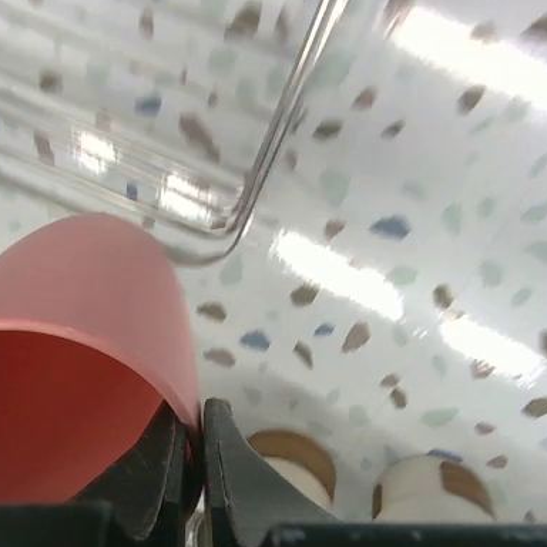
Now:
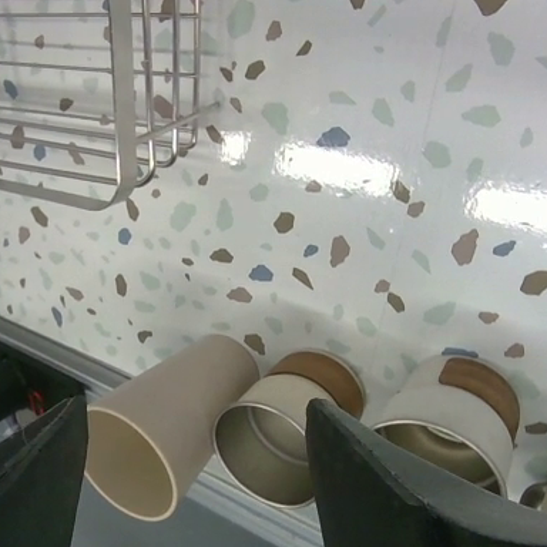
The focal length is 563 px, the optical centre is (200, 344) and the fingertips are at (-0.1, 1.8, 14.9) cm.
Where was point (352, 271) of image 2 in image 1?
[363, 360]
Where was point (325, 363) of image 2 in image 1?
[304, 445]
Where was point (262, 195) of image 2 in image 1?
[287, 262]
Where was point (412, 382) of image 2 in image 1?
[394, 477]
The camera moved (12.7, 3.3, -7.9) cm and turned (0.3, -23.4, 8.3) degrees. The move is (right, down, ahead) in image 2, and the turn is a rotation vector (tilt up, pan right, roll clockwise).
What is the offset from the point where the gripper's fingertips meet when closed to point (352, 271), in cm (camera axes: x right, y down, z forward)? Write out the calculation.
In image 1: (363, 360)
Lens distortion: small
Corrected for the turn = (363, 360) rotated by (-0.3, 23.4, -8.3) degrees = (665, 318)
Shift in x = 665 - 352 = 313 px
Pixels from centre = 665 - 200 = 465 px
Depth = (focal length * move right - pixels from centre * move ahead) / shift = (563 * 12.7 - 465 * (-7.9)) / 313 = (7150.1 - (-3673.5)) / 313 = 10823.6 / 313 = 34.6 cm
Right of the camera = (x - centre x) * depth / focal length = (352 - 200) * 34.6 / 563 = 9.3 cm
Down from the camera = (y - centre y) * depth / focal length = (271 - 344) * 34.6 / 563 = -4.5 cm
Offset = (right, down, depth) - fingertips = (9.3, -4.5, 34.6) - (-0.1, 1.8, 14.9) = (9.4, -6.3, 19.7) cm
Between the fingers? no
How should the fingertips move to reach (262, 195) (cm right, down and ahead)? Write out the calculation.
In image 1: (287, 262)
Lens distortion: small
Corrected for the turn = (287, 262) rotated by (-0.3, 23.4, -8.3) degrees = (537, 220)
Shift in x = 537 - 262 = 275 px
Pixels from centre = 537 - 200 = 337 px
Depth = (focal length * move right - pixels from centre * move ahead) / shift = (563 * 12.7 - 337 * (-7.9)) / 275 = (7150.1 - (-2662.3)) / 275 = 9812.4 / 275 = 35.7 cm
Right of the camera = (x - centre x) * depth / focal length = (262 - 200) * 35.7 / 563 = 3.9 cm
Down from the camera = (y - centre y) * depth / focal length = (195 - 344) * 35.7 / 563 = -9.4 cm
Offset = (right, down, depth) - fingertips = (3.9, -9.4, 35.7) - (-0.1, 1.8, 14.9) = (4.0, -11.2, 20.8) cm
Between the fingers? no
